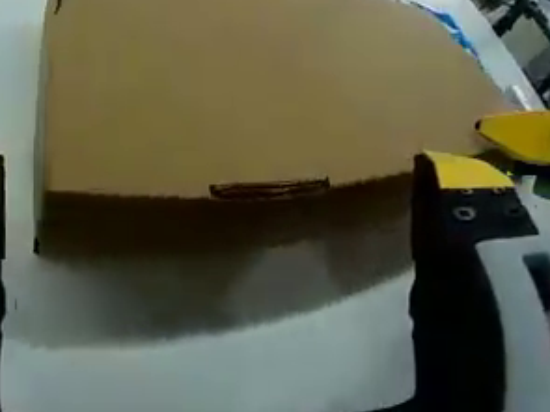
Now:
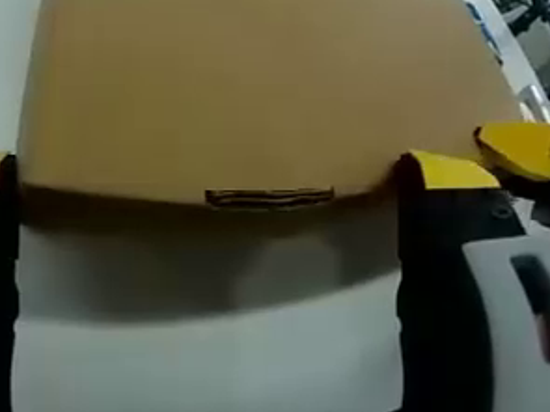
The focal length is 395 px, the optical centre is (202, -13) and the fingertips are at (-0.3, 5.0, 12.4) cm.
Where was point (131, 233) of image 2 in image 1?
[133, 257]
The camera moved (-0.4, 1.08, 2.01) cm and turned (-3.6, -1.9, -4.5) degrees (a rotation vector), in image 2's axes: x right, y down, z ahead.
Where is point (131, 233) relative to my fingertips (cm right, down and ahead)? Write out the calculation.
Same point in image 1: (133, 257)
Lens distortion: too large to triangulate
Depth ≈ 14.7 cm
Right of the camera ≈ -3.1 cm
Down from the camera ≈ 10.8 cm
Offset = (right, down, depth) - fingertips = (-3.1, 10.8, 14.7) - (-0.3, 5.0, 12.4) = (-2.8, 5.8, 2.3) cm
Is that point where the fingertips would close? no
